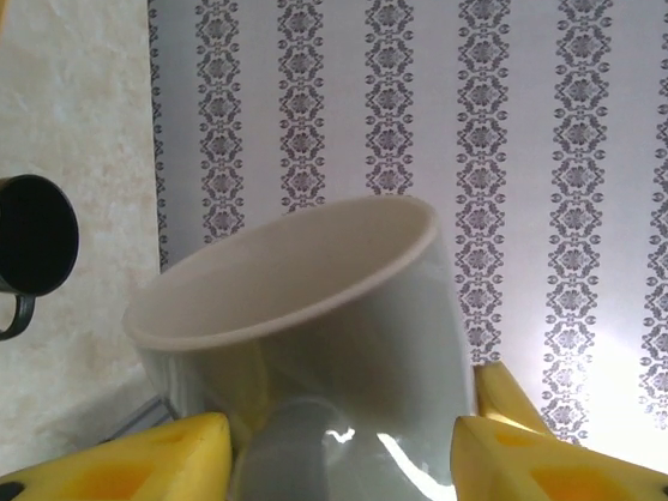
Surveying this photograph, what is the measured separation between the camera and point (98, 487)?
2.78 inches

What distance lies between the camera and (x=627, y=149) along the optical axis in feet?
2.142

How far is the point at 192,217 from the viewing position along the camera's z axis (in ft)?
2.523

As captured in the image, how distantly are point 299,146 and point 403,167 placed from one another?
0.163 m

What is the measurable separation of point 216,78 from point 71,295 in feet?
1.324

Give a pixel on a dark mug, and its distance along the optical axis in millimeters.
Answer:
(31,239), 380 millimeters

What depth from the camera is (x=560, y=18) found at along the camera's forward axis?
65.3 centimetres

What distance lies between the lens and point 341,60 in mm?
709

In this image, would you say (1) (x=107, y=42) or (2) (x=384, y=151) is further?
(2) (x=384, y=151)

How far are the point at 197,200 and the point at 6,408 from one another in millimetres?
411

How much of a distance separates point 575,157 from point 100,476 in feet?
2.376

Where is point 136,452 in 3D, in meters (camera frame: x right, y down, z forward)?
(-0.031, 0.031, 0.072)

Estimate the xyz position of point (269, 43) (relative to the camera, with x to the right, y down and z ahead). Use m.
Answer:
(-0.099, -0.315, 0.725)

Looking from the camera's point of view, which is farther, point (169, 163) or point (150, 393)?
point (169, 163)

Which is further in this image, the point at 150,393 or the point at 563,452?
the point at 150,393

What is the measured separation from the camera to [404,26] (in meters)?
0.690

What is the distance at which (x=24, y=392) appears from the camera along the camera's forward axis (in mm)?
454

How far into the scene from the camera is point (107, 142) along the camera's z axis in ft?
1.921
